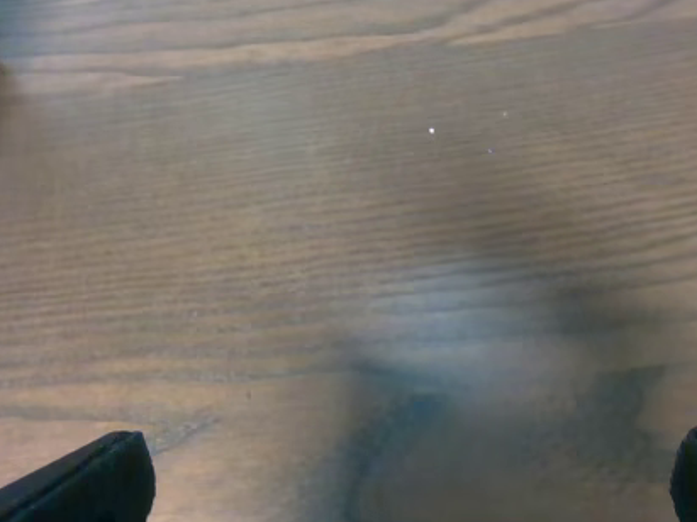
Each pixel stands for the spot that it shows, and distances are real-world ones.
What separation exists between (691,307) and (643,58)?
0.449 ft

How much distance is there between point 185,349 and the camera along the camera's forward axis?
0.699ft

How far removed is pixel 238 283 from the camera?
0.738ft

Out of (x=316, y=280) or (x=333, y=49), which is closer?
(x=316, y=280)

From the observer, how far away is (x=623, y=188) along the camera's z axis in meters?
0.22

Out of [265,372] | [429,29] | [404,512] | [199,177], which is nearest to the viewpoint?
[404,512]

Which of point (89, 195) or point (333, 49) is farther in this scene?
point (333, 49)

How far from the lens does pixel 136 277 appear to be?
23.4cm

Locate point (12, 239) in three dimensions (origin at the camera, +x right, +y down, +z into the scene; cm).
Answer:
(-14.4, -0.9, 25.4)

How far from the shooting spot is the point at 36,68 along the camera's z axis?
1.033 feet

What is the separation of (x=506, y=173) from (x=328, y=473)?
141 mm

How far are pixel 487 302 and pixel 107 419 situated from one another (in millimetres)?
143

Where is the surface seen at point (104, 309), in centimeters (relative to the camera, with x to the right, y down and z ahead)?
(-9.5, 1.9, 22.8)

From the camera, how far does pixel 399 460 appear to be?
0.18 meters

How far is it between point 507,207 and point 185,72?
18.3 cm

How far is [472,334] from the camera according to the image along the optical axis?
19.8cm

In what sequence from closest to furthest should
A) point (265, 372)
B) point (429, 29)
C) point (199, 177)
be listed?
point (265, 372)
point (199, 177)
point (429, 29)

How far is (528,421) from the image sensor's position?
7.05 inches

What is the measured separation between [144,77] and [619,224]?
0.24 meters

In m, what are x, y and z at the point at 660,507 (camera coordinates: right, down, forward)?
(0.097, 0.077, 0.159)

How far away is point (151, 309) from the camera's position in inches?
8.85

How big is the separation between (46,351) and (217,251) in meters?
0.07

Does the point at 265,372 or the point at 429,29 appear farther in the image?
the point at 429,29
